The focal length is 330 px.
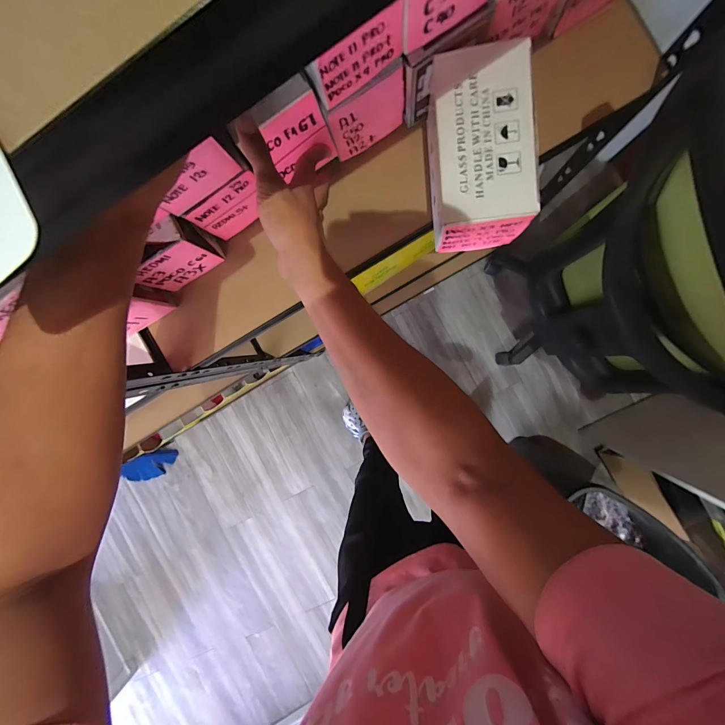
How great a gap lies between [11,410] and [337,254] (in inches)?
14.14

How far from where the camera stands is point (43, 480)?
7.47 inches

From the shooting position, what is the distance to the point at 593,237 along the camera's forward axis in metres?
0.649

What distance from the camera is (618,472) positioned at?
1.106 m

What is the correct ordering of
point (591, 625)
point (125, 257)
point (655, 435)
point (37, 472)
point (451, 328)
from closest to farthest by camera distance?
1. point (591, 625)
2. point (37, 472)
3. point (125, 257)
4. point (655, 435)
5. point (451, 328)

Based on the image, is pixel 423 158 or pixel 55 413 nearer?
pixel 55 413

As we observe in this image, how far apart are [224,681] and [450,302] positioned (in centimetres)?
182.2

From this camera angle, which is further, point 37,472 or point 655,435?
point 655,435

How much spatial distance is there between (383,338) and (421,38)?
29.2 centimetres

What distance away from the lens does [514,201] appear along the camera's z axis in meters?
0.321

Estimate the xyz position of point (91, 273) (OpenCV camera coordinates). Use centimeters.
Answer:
(-16.7, -5.5, 20.2)

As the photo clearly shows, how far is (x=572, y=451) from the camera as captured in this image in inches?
46.62

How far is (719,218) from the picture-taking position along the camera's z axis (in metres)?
0.241

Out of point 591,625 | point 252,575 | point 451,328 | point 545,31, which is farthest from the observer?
point 252,575

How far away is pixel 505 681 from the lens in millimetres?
180

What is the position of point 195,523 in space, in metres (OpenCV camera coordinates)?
(-0.710, 0.686, 1.392)

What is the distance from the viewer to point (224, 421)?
53.84 inches

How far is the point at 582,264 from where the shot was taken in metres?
0.680

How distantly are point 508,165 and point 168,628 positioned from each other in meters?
2.021

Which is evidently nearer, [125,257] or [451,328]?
[125,257]

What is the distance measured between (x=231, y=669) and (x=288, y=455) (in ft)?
3.083

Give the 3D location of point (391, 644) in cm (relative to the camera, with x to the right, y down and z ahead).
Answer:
(2.2, 21.4, 24.7)

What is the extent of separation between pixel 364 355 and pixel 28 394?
22.5cm
